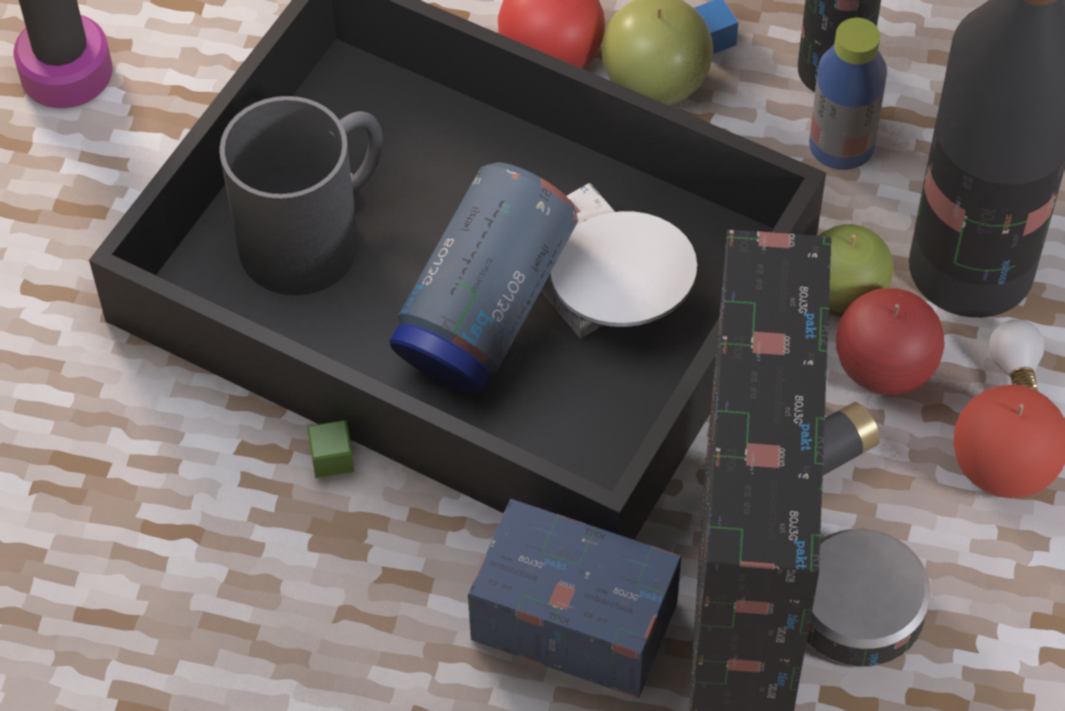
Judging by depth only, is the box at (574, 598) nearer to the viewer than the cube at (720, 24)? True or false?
true
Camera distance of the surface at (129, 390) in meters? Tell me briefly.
Around 1.74 m.
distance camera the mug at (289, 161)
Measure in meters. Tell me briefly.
1.79 m, roughly.
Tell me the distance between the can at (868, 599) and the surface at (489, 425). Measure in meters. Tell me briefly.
~0.28 m
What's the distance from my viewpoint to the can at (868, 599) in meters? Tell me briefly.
I'd estimate 1.62 m.
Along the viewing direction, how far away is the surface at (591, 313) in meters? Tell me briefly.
Approximately 1.72 m.
